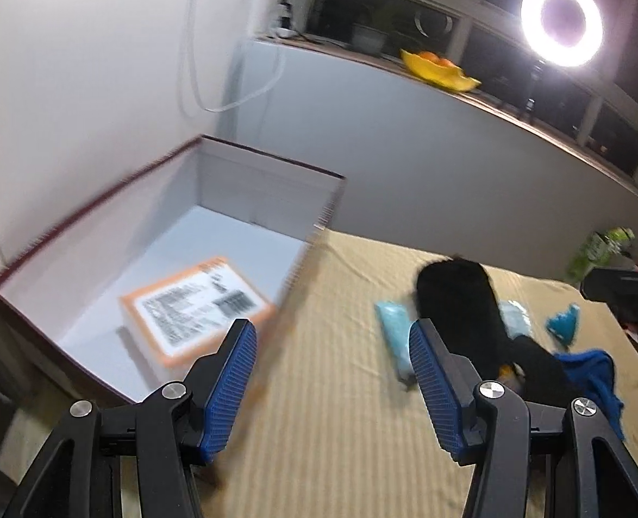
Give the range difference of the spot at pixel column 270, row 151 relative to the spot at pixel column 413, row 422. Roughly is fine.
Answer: About 0.47 m.
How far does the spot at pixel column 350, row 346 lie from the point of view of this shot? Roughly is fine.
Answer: About 0.31 m.
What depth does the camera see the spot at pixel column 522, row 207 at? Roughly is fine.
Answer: About 0.78 m.
